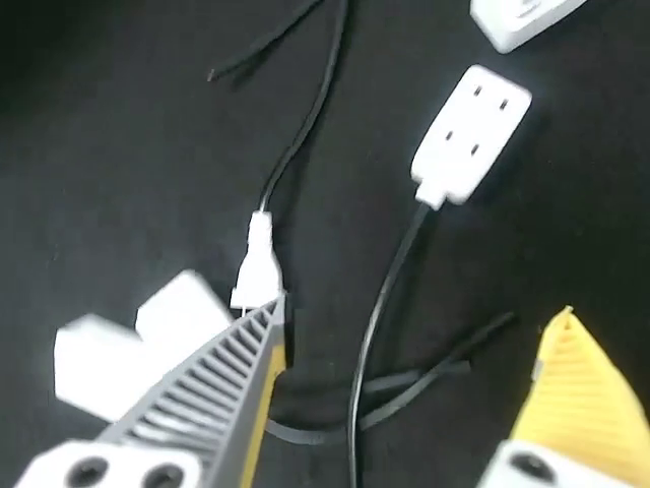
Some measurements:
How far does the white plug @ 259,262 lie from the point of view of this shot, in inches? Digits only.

7.8

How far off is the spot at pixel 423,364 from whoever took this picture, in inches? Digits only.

7.7

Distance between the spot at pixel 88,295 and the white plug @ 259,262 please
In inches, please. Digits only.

3.6

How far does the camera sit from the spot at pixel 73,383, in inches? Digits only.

7.9

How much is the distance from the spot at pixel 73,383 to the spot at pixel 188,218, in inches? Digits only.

3.4

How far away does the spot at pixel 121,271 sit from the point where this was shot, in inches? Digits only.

8.9

